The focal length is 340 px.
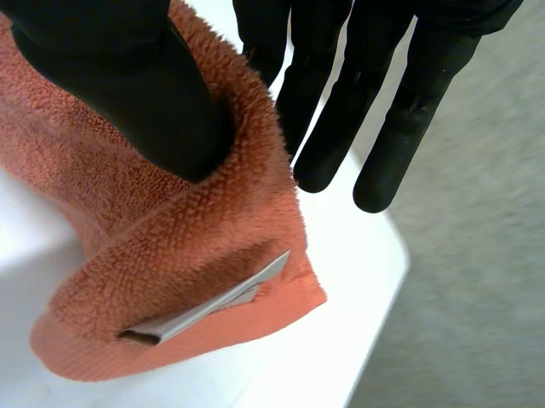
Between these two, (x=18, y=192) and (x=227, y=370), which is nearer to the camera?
(x=18, y=192)

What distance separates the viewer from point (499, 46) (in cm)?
53.6

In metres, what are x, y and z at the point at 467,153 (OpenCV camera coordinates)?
(0.366, -0.088, 0.614)

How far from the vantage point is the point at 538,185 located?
0.57m

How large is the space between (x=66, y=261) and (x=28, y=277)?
1.08 inches

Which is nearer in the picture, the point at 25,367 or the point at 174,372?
the point at 25,367

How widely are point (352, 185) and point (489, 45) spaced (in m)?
0.32

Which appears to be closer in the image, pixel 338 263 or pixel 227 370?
pixel 227 370

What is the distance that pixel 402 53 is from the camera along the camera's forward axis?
614mm

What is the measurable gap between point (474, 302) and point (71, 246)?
2.476 feet

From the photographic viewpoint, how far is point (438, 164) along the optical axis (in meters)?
0.65

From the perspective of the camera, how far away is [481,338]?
722 millimetres

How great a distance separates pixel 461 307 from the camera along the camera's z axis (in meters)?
0.72

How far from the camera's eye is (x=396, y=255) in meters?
0.69

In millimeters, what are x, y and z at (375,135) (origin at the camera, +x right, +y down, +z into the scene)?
(219, -137, 695)

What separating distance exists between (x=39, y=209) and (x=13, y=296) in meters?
0.07

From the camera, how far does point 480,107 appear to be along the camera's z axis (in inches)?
22.78
